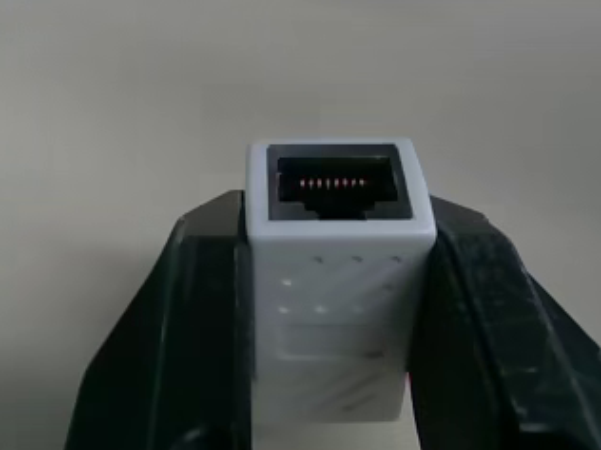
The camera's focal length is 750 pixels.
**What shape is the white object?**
A rectangular block

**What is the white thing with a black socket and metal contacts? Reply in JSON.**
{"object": "Ethernet coupler"}

**How far is the white coupler located at <335, 219> from me, looking through this camera?**
86 mm.

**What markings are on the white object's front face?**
It has small raised dots, with diagonal ridges lower down.

**What's the distance from my viewpoint to the spot at pixel <455, 314>?**
71 mm.

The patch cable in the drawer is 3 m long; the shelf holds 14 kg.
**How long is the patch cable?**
3 m

